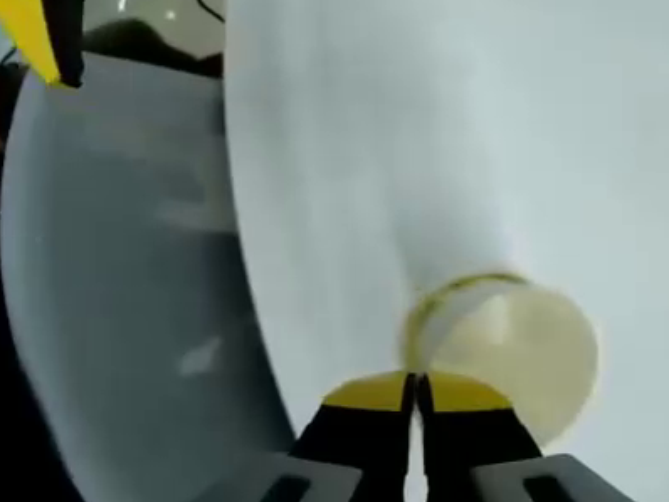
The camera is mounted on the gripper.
- distance camera to pixel [602, 156] (millimeters): 190
- pixel [167, 93] observed depth (millimeters): 234
- pixel [563, 126] distance from lens (millimeters): 196
- measured depth of pixel [239, 61] (millimeters): 257
- est. distance pixel [602, 156] to pixel [167, 93] (millimeters): 326
- distance camera to pixel [189, 209] (millimeters): 261
- camera depth of pixel [550, 266] (millimeters): 205
- Euclidean pixel [550, 266]–pixel [170, 428] (millimeters): 300
